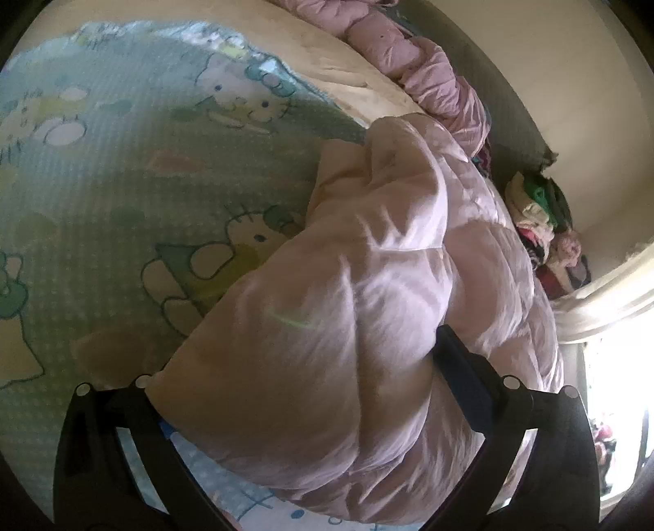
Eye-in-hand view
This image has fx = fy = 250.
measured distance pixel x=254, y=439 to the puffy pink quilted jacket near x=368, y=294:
5.8 centimeters.
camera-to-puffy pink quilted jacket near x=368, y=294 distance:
8.1 centimeters.
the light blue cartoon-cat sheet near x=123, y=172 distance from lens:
10.0 centimeters.
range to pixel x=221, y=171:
14.2 centimeters.
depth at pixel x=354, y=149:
16.1 centimeters.
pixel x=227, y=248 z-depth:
12.5 centimeters.
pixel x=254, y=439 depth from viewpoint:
5.6 centimeters.
